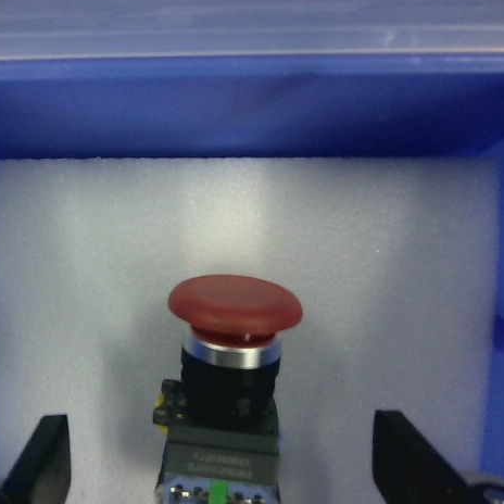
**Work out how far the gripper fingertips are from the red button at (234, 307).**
1.7in

